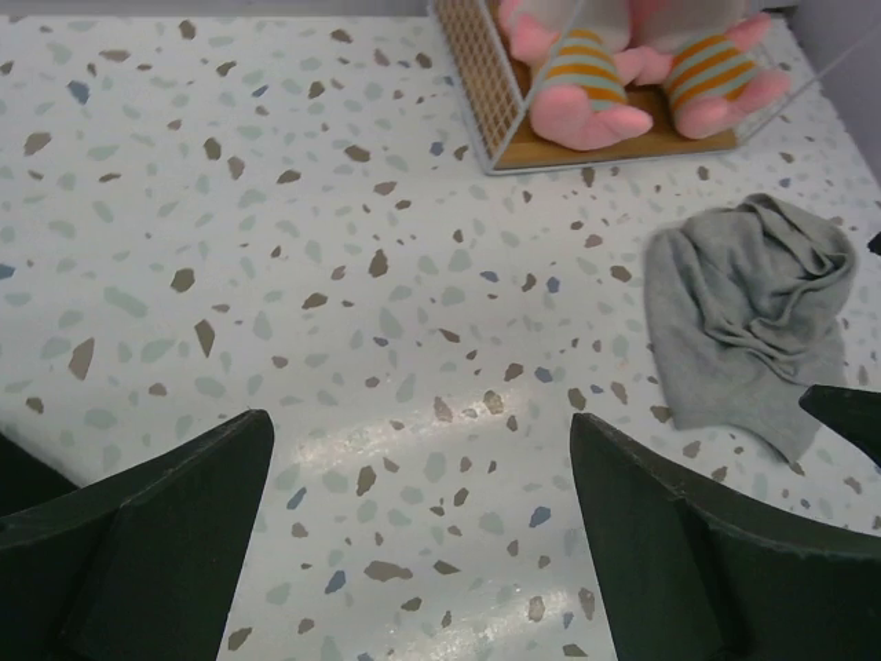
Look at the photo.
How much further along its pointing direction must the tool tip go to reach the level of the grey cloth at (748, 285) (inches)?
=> Approximately 10.3 in
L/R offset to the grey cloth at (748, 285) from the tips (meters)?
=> Right 0.273 m
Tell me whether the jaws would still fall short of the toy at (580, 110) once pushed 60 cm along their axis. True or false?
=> False
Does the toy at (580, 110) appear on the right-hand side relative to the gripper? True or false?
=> True
